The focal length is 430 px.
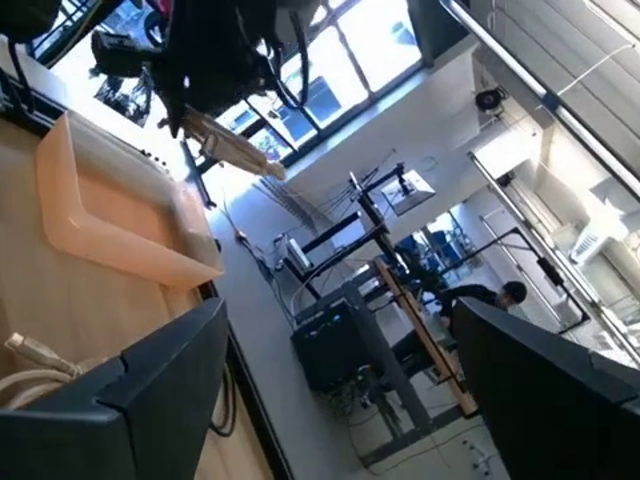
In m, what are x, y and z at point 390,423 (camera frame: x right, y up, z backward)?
(0.532, -1.397, -3.300)

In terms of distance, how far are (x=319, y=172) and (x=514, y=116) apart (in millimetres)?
2458

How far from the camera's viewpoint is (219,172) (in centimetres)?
393.6

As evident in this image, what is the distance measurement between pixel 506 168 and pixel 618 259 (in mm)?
1614

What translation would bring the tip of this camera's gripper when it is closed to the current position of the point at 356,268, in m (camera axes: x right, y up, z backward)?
(0.340, -0.253, -4.025)

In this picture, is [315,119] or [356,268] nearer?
[356,268]

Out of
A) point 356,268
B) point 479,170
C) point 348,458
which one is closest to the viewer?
point 348,458

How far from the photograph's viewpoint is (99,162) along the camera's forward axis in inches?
23.67

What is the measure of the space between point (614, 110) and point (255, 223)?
3302 mm

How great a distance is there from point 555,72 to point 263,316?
346.8 centimetres

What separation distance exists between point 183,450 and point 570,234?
5900 mm

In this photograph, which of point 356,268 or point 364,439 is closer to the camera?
point 364,439

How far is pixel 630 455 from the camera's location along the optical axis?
58 mm

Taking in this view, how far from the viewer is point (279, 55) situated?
0.39 metres

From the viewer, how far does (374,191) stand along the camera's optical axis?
12.482ft

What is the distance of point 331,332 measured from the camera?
3138 millimetres

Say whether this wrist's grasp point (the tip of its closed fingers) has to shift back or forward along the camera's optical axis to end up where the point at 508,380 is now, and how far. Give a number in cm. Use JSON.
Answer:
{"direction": "back", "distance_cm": 2.5}

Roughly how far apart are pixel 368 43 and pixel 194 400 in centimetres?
503.3

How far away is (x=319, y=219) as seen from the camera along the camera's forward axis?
5.54m

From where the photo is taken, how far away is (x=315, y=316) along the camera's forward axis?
328.9 cm

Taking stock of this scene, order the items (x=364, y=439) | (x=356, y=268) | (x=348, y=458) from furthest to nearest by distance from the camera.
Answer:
(x=356, y=268), (x=364, y=439), (x=348, y=458)

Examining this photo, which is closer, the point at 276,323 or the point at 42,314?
the point at 42,314

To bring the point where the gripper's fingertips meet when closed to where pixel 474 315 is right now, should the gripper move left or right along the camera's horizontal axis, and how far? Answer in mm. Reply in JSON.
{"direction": "right", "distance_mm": 26}

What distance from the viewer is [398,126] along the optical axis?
16.965ft

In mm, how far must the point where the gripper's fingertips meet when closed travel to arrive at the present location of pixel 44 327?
403

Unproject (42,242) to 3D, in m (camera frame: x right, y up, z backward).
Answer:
(-0.304, -0.002, -0.461)

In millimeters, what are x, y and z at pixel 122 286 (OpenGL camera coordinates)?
(-249, -58, -535)
